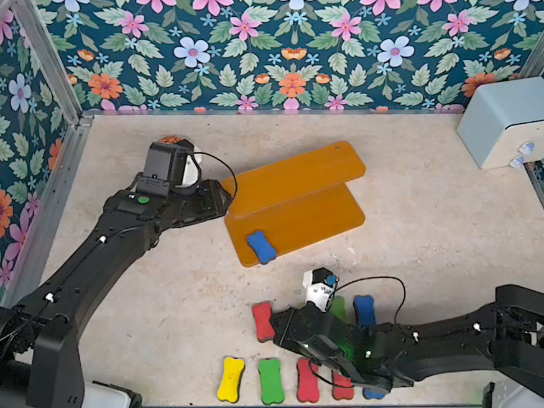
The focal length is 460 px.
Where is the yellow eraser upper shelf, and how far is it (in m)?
(232, 369), 0.812 m
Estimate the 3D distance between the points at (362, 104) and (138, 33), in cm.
61.1
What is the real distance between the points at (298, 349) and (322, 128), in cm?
60.4
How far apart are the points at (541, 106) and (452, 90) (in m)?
0.233
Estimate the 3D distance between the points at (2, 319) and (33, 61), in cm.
81.3
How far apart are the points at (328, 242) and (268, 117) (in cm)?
39.5
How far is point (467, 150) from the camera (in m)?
1.148
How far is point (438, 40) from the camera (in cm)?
110.4
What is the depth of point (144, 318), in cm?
88.9
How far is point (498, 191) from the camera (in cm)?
107.1
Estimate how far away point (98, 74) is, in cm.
117.5
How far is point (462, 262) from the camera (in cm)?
96.2
